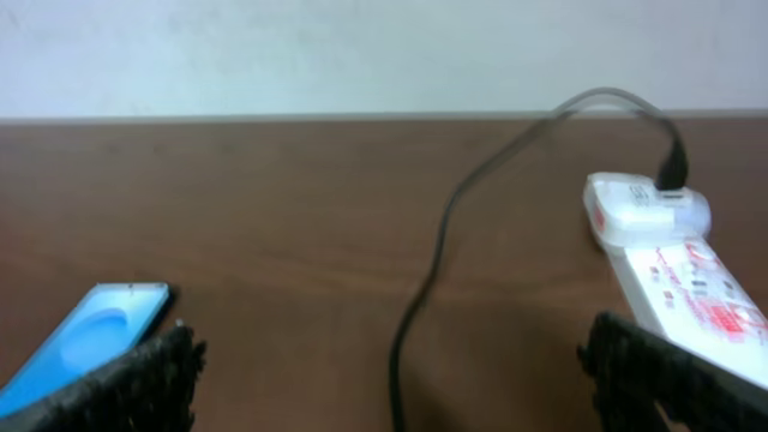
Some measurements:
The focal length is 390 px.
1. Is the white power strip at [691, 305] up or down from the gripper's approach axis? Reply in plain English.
In the tool frame, the vertical direction toward the white power strip at [691, 305] is down.
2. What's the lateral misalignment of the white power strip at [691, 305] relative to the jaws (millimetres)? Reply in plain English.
The lateral shift required before the jaws line up with the white power strip at [691, 305] is 190 mm right.
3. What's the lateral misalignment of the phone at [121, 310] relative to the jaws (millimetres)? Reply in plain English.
The lateral shift required before the jaws line up with the phone at [121, 310] is 198 mm left.
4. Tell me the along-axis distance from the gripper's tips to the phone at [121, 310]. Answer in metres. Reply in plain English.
Looking down the gripper's axis, the fingertips are behind the phone at [121, 310] by 0.164 m.
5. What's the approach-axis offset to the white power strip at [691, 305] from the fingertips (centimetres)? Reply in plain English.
The approach depth from the fingertips to the white power strip at [691, 305] is about 12.2 cm.
